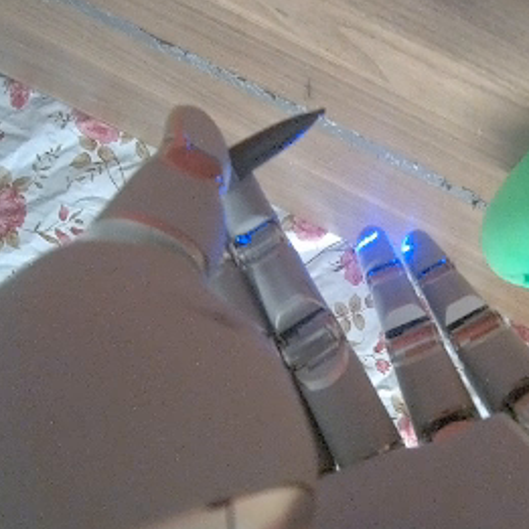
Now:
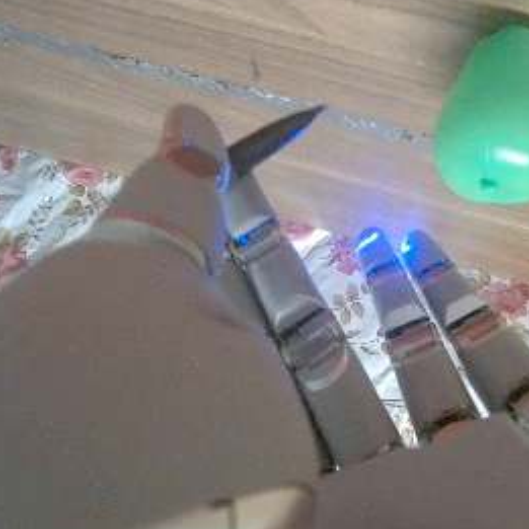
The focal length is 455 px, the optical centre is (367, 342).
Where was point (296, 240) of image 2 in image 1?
[300, 240]
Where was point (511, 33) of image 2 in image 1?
out of view
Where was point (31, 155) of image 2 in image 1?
[44, 97]
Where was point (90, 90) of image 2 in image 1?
[126, 60]
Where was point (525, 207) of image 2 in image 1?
out of view
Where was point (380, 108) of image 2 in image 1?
[426, 155]
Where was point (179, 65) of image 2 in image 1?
[228, 66]
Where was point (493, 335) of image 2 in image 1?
on the gripper
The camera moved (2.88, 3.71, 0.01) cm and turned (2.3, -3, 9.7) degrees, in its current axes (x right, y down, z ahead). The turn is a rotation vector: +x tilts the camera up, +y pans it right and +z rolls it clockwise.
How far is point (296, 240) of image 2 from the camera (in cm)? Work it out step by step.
In image 1: (300, 240)
Lens distortion: small, but non-square pixels can throw off triangulation
Depth by eye ≈ 60.3 cm
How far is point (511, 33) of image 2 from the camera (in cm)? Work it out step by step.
In image 1: out of view, so can't triangulate
Depth by eye ≈ 21.8 cm
